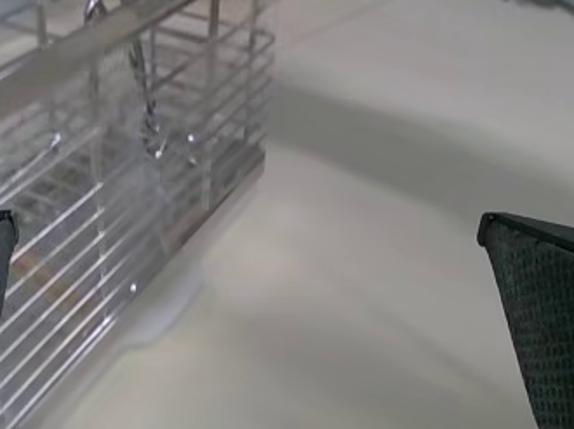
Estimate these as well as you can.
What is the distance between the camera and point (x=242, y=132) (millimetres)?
Depth: 336 mm.

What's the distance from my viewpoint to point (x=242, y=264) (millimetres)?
The depth is 319 mm.

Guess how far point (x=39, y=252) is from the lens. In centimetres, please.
Depth: 22 cm.

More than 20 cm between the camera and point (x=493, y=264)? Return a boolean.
False

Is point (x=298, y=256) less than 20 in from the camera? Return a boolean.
True

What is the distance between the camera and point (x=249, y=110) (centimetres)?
Estimated at 32 cm.

